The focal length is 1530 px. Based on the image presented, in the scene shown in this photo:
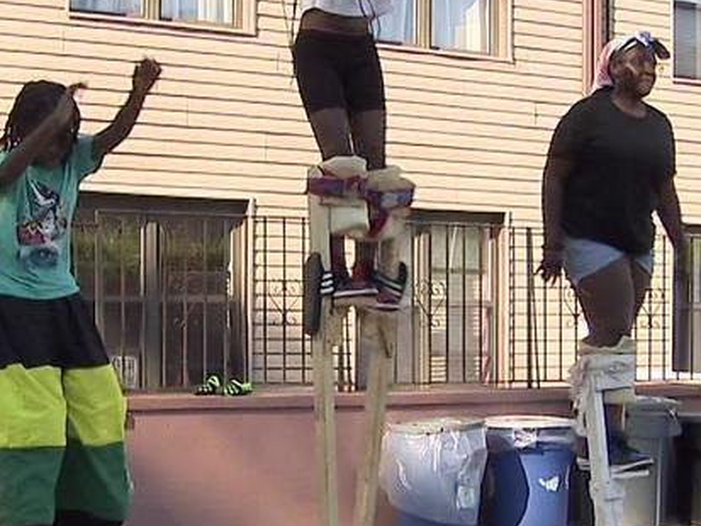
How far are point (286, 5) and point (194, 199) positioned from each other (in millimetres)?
1786

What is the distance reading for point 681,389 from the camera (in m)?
11.1

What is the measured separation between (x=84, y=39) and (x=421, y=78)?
2858 millimetres

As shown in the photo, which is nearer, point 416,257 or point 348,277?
point 348,277

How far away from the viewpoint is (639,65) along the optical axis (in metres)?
5.84

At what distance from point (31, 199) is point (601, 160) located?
7.48 feet

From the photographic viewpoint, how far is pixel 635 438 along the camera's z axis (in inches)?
391

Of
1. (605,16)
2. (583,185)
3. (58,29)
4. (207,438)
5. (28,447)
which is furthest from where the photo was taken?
(605,16)

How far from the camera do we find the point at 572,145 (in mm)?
5846

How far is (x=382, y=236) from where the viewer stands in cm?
508

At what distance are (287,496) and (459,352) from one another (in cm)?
350

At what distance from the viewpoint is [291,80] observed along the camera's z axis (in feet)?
39.5

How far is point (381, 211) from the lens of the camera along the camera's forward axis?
16.6 ft

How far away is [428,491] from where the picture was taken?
9.23 metres

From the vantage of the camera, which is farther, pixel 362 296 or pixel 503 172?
pixel 503 172

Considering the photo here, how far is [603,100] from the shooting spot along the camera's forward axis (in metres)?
5.91

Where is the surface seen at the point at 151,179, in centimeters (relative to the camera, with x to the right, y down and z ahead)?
(-146, -62, 1131)

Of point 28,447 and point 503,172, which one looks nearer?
point 28,447

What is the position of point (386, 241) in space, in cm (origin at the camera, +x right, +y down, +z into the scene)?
(12, -7, 518)

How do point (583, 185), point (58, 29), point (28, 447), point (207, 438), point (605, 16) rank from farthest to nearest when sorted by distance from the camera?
point (605, 16)
point (58, 29)
point (207, 438)
point (583, 185)
point (28, 447)

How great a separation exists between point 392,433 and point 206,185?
300cm

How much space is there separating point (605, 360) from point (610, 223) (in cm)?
52

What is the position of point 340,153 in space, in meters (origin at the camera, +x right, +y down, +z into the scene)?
(-0.03, -0.36, 5.14)
